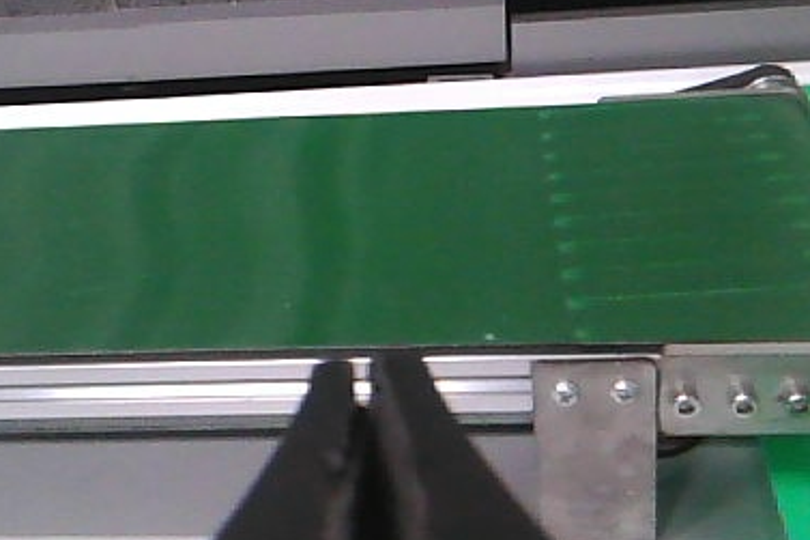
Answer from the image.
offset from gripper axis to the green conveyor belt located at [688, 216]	right: 105 mm, down: 70 mm
